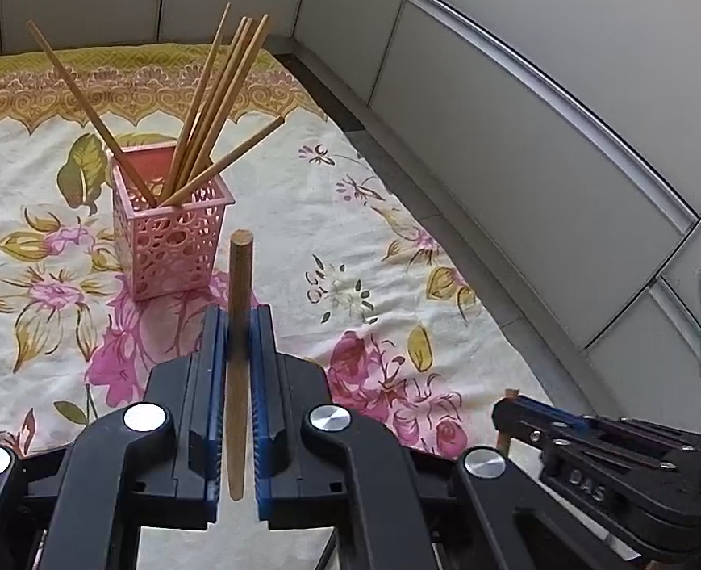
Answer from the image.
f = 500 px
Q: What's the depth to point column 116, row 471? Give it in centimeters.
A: The camera is 6.6 centimetres from point column 116, row 471.
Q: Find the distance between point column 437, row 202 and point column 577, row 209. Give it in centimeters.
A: Just about 37.1 centimetres.
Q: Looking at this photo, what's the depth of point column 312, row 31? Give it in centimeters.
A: Point column 312, row 31 sits about 121.9 centimetres away.
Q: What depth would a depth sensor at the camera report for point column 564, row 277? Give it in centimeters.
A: That's 82.8 centimetres.
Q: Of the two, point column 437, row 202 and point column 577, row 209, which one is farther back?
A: Point column 437, row 202 is more distant.
